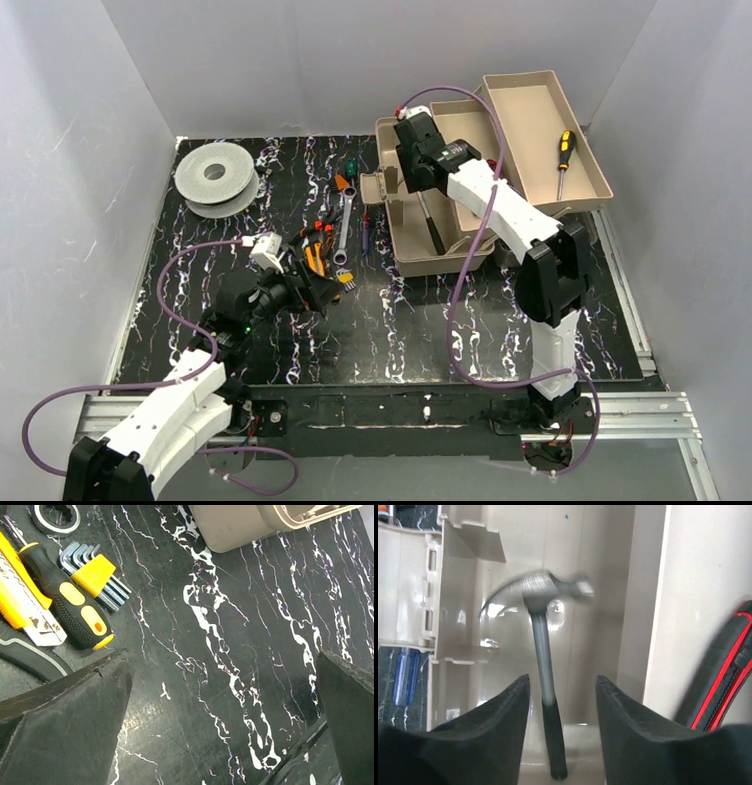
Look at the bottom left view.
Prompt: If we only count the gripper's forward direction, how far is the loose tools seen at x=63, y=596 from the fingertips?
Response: 66 millimetres

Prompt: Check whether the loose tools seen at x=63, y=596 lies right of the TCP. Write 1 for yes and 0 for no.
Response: 0

